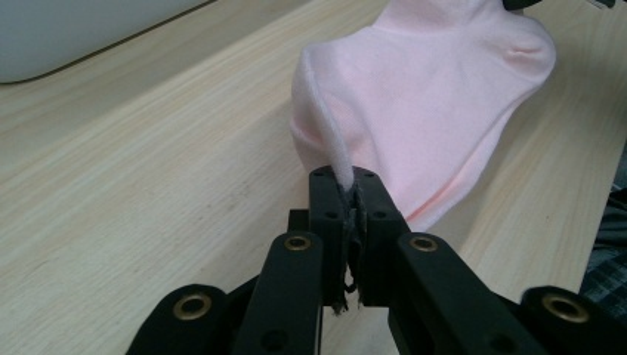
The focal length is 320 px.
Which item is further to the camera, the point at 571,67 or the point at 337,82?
the point at 571,67

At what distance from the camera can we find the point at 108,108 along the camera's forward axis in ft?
0.545

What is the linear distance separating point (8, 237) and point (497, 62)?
0.242m

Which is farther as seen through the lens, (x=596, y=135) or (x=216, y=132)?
(x=596, y=135)

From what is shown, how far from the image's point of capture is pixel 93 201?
5.52 inches

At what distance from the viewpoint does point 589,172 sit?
193 mm

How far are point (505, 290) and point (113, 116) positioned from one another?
209mm

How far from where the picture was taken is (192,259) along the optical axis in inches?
5.27

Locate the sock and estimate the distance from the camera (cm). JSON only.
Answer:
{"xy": [422, 95], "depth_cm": 15.2}

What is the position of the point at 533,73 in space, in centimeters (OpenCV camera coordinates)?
(11.9, -5.7, 17.3)

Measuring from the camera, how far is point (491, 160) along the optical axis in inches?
7.33

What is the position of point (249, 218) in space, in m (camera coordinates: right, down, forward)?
(-0.029, 0.018, 0.147)

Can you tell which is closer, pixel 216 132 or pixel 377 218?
pixel 377 218

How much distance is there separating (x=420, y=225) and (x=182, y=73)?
156mm

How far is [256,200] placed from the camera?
0.498 ft

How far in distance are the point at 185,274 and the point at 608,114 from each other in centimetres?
28.9

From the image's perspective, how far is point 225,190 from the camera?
0.500 ft

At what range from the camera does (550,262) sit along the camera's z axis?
0.157 m
